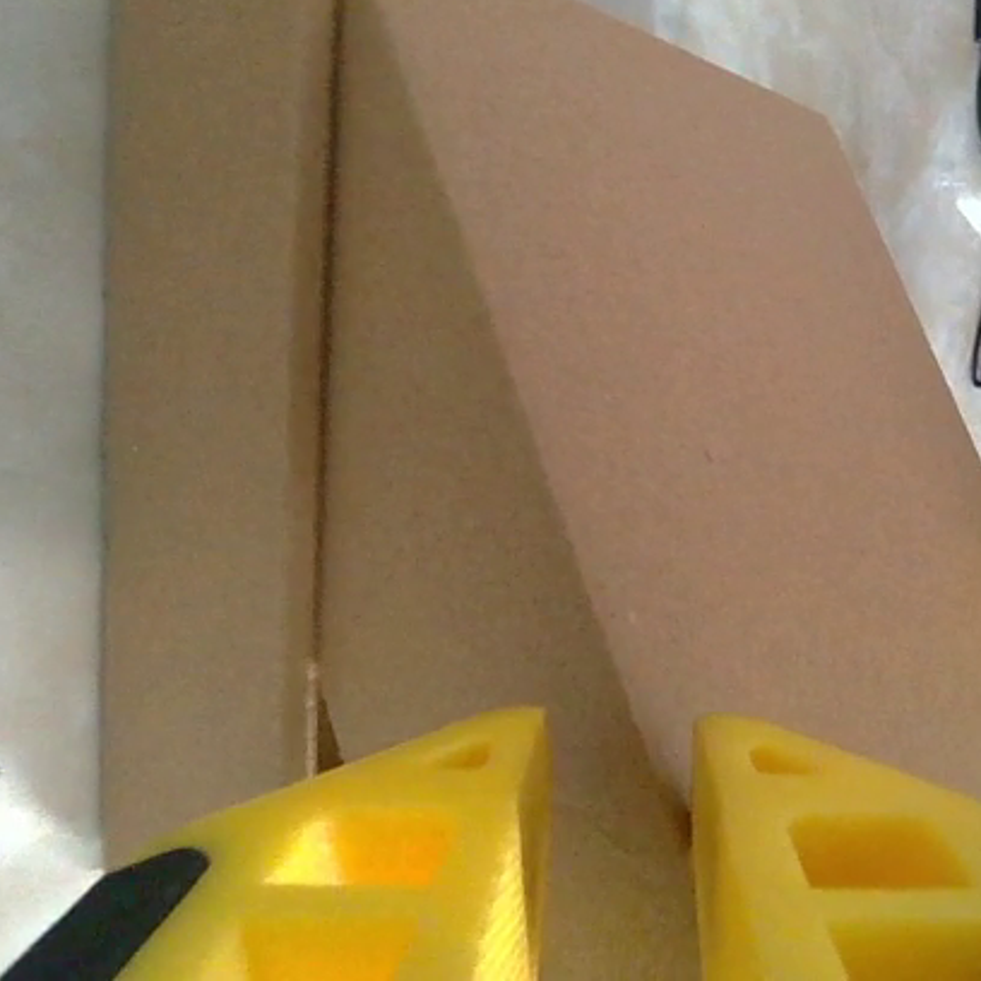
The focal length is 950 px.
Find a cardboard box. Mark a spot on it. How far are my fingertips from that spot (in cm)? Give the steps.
Where the fingertips would meet: pixel (622, 757), depth ≈ 9.4 cm
Cardboard box: pixel (525, 390), depth ≈ 10.7 cm
Forward = object depth - fingertip depth = 10.7 - 9.4 = 1.3 cm
Right of the fingertips ≈ -1.1 cm
Down from the fingertips ≈ -3.7 cm
Straight-line distance = √(forward² + right² + down²) = √(1.3² + (-1.1)² + (-3.7)²) = 4.1 cm
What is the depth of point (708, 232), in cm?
15.4
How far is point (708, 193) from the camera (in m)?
0.16
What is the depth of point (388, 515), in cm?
11.8
